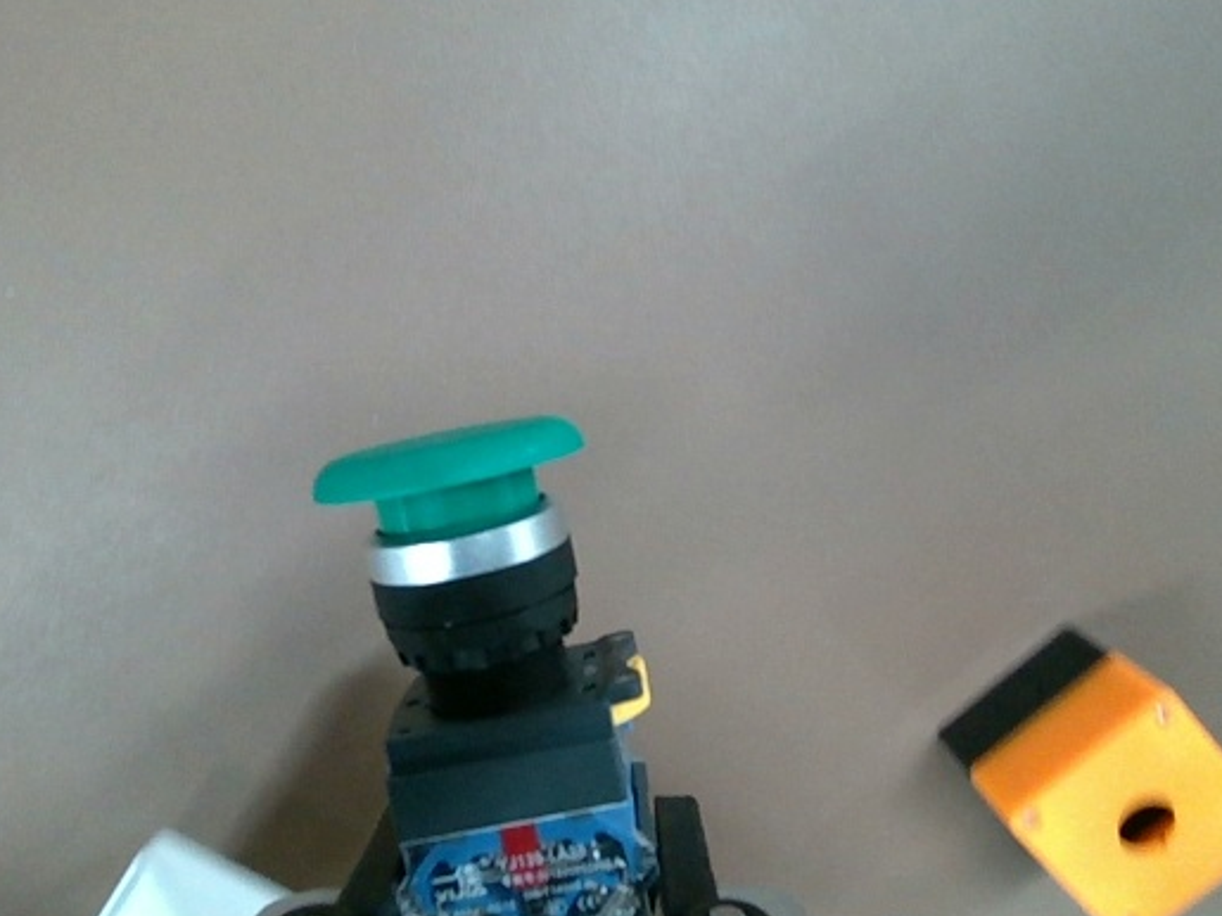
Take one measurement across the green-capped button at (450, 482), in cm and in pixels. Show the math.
Physical size ≈ 1.5 cm
Edges: (441, 432), (461, 534)
Size in pixels = √((461 − 441)² + (534 − 432)²) = 104 px
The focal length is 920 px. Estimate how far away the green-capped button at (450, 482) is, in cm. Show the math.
Depth = focal length × physical size ÷ size in pixels = 920 × 1.5 ÷ 104 = 13.3 cm
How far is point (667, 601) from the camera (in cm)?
35.9
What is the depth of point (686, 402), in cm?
33.9
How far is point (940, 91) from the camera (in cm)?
31.6
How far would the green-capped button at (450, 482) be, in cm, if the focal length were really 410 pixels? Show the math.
Depth = focal length × physical size ÷ size in pixels = 410 × 1.5 ÷ 104 = 5.9 cm
